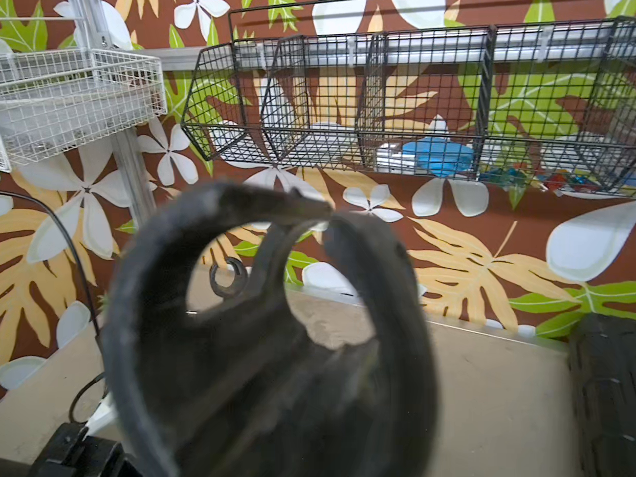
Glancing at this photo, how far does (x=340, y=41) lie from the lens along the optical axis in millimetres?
437

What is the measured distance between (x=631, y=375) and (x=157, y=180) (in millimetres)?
775

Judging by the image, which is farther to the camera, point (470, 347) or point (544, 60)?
point (470, 347)

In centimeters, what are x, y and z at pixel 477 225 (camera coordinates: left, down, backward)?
(-23.3, -1.9, -53.5)

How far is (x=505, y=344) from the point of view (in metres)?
0.551

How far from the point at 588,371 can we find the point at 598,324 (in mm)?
73

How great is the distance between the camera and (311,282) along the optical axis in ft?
2.262

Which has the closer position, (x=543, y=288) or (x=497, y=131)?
(x=497, y=131)

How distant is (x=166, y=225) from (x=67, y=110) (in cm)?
47.1

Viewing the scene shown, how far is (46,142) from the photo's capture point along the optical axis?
37.3 centimetres

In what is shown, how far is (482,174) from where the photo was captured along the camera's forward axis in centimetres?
36.2

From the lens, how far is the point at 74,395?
0.478 m

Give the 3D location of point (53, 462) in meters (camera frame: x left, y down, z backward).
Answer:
(0.124, 0.097, -0.156)

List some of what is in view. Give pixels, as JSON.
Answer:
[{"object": "clip", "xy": [146, 349]}]

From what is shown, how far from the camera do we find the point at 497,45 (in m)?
0.394

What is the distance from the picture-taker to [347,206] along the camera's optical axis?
585 mm

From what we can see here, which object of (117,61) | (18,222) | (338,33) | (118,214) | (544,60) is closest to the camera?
(544,60)

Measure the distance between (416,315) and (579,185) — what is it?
1.195ft
